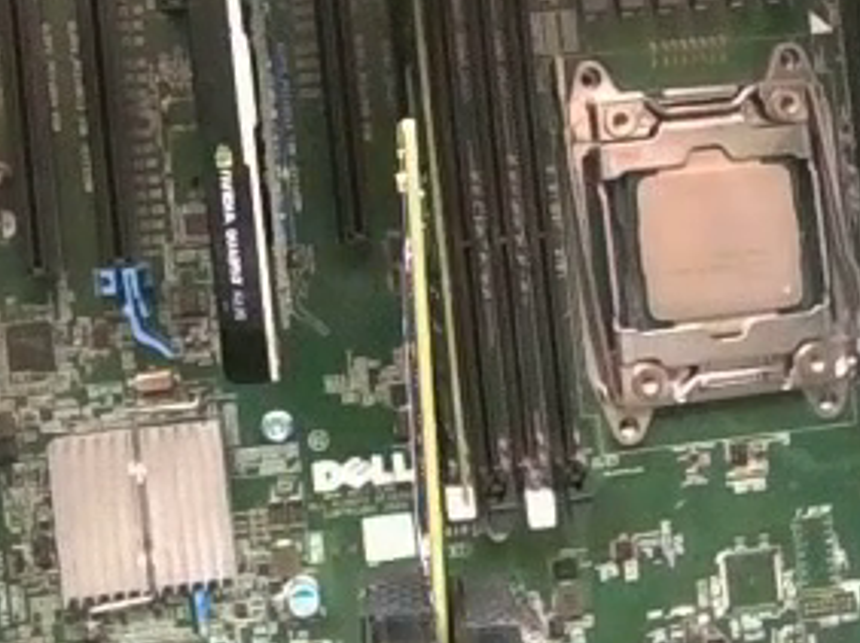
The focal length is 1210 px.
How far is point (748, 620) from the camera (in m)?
0.325
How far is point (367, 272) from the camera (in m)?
0.321
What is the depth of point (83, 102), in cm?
31.3
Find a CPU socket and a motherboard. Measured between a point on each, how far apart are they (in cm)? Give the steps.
CPU socket: pixel (718, 281), depth ≈ 32.0 cm
Motherboard: pixel (590, 184), depth ≈ 32.4 cm
Gap across the image ≈ 4.2 cm
Depth gap = 32.4 - 32.0 = 0.4 cm
Total distance = √(gap across the image² + depth gap²) = √(4.2² + 0.4²) = 4.2 cm
